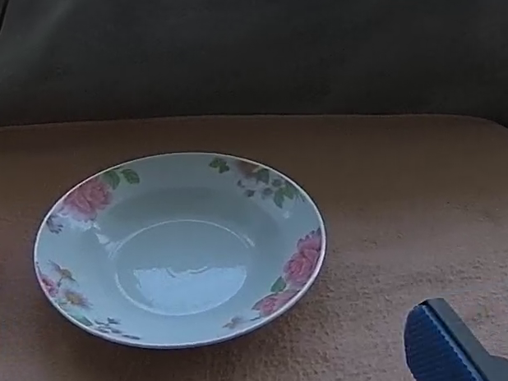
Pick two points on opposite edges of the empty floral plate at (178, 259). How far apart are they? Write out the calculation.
True size ≈ 18.0 cm
Edges: (32, 261), (326, 240)
Size in pixels = √((326 − 32)² + (261 − 240)²) = 295 px
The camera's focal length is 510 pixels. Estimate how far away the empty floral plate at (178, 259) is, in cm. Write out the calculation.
Depth = focal length × true size / size in pixels = 510 × 18.0 / 295 = 31.1 cm
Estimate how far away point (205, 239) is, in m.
0.344
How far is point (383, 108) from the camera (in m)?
0.460
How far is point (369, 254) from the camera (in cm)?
32.4
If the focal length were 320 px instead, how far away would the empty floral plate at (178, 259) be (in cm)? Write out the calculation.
Depth = focal length × true size / size in pixels = 320 × 18.0 / 295 = 19.5 cm
